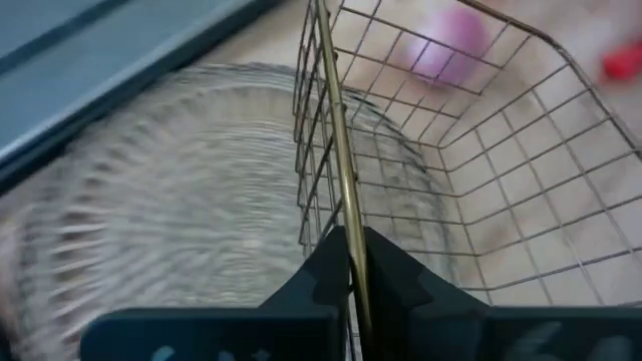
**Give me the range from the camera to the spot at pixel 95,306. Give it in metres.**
0.269 metres

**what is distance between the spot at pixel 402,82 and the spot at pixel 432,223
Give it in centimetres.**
15.8 centimetres

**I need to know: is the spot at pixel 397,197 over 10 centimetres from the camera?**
Yes

